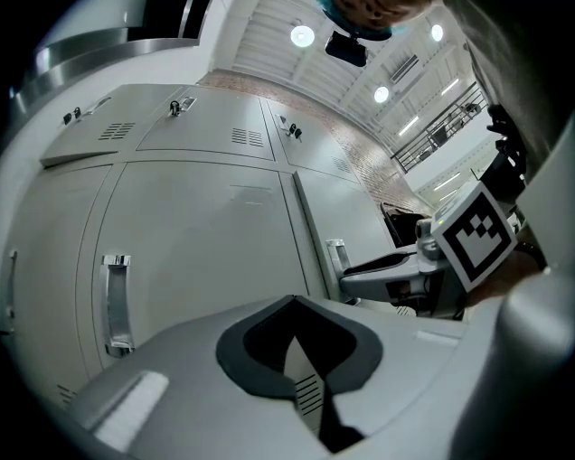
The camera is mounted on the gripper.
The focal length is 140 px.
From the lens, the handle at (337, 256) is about 21.2 centimeters away.
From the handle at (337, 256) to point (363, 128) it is 547.4 centimeters.
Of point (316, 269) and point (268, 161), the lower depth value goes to point (316, 269).
